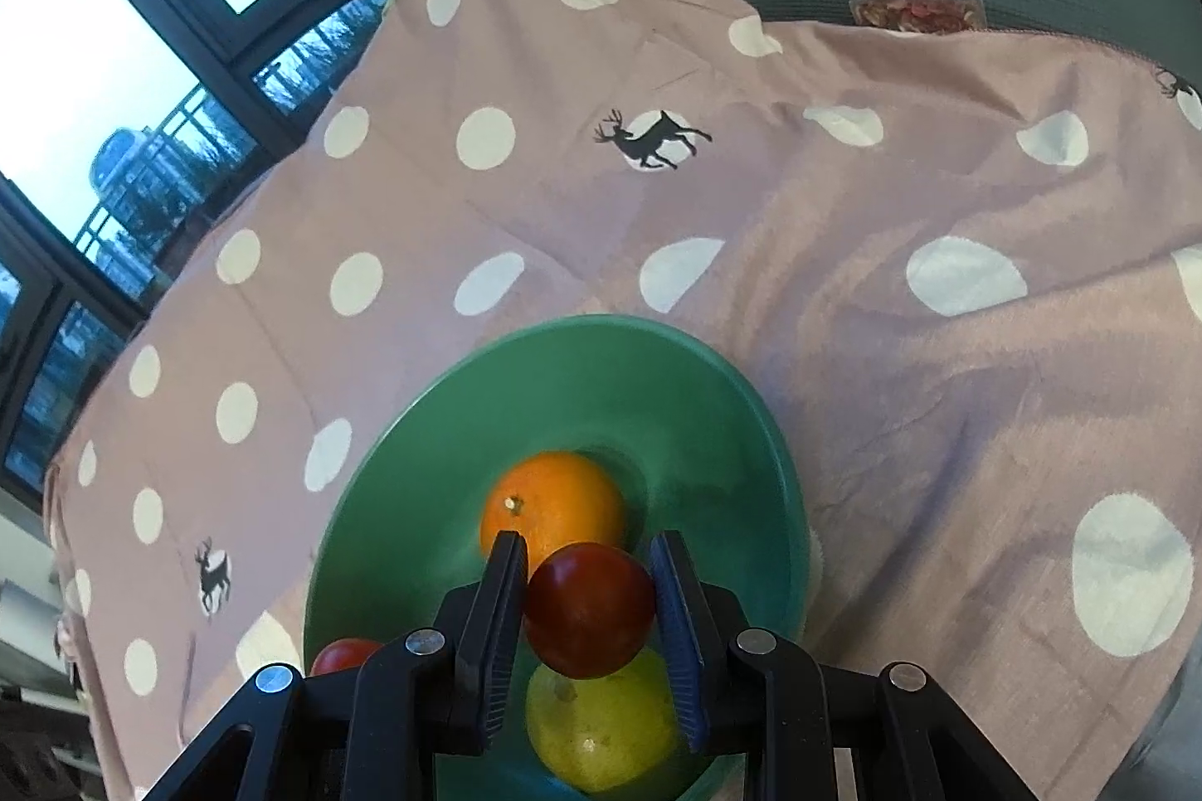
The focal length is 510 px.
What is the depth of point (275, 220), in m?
0.486
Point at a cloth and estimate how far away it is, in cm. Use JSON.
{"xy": [967, 259], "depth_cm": 21.3}
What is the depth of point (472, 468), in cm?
24.6
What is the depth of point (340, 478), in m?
0.364
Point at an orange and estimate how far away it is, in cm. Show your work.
Location: (557, 499)
Edge pixels: (480, 532), (616, 487)
Apparent span = sqrt((616 - 480)^2 + (532 - 487)^2) = 143 px
True span: about 5.9 cm
Depth = focal length * true span / apparent span = 510 * 5.9 / 143 = 21.0 cm
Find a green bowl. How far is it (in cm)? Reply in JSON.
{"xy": [696, 454], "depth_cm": 20.5}
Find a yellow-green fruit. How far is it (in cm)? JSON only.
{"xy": [599, 735], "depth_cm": 12.9}
